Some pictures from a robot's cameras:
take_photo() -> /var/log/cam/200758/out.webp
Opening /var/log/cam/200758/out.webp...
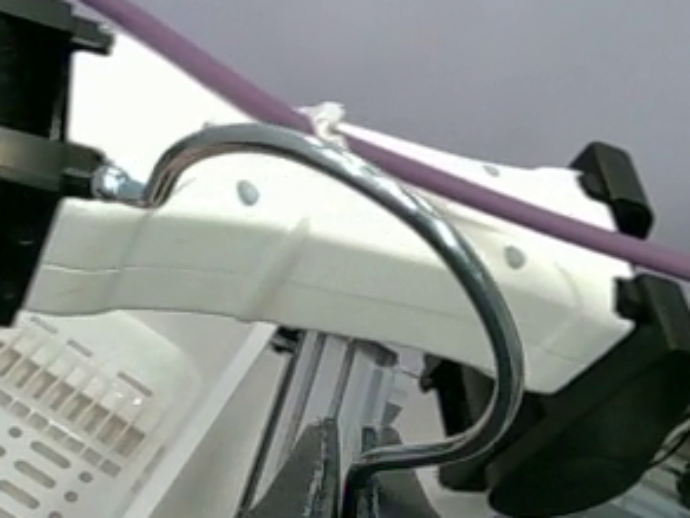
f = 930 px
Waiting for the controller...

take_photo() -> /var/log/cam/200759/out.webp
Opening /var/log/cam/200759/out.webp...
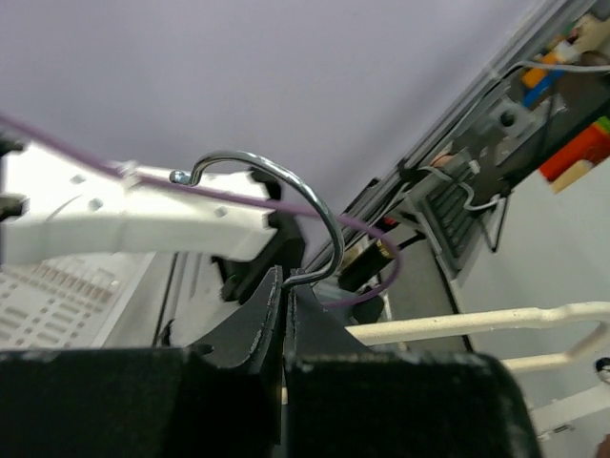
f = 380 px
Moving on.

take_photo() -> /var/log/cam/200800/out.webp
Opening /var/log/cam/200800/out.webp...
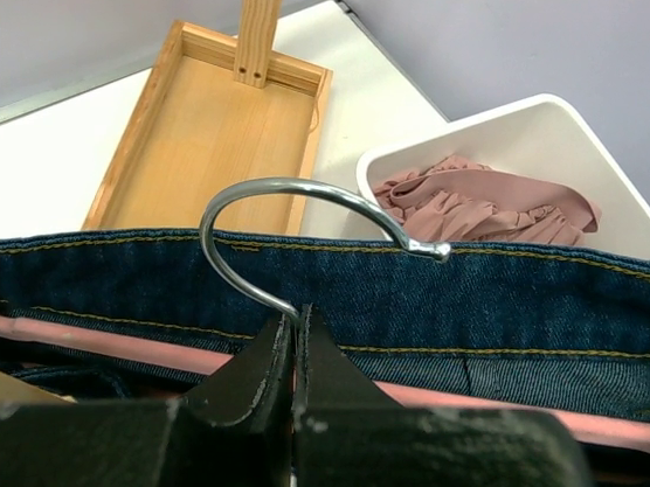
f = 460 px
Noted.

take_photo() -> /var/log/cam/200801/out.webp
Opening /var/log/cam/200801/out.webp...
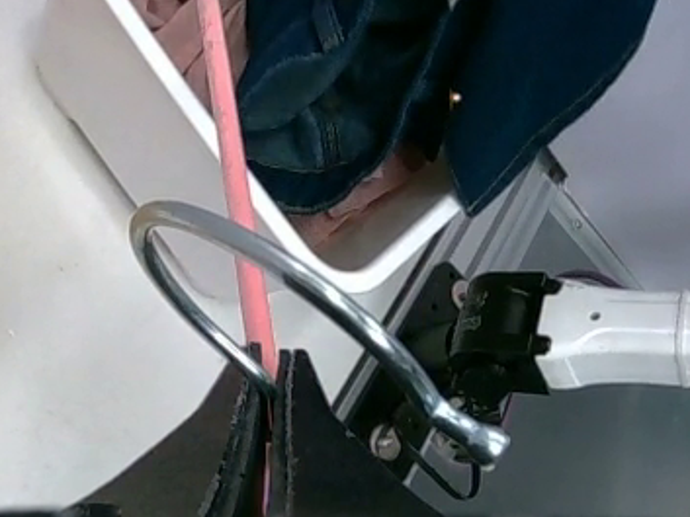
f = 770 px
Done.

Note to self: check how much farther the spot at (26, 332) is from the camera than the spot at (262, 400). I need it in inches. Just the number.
14.2
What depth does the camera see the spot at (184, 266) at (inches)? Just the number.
20.6
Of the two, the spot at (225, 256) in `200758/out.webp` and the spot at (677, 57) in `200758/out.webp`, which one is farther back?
spot at (677, 57) in `200758/out.webp`
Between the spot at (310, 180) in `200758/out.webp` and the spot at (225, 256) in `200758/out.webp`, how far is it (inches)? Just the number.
1.2
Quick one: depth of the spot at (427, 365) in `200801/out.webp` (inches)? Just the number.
24.3
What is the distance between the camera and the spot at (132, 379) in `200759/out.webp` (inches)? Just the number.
1.3
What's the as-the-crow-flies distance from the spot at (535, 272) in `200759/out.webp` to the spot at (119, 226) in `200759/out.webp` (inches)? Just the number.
96.1
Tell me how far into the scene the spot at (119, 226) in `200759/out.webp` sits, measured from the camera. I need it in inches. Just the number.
9.4
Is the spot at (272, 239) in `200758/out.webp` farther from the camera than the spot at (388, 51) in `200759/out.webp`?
Nope
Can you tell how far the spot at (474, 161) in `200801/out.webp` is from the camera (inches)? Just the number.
17.0
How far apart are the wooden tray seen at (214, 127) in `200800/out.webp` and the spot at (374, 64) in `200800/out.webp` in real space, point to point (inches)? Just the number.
12.2
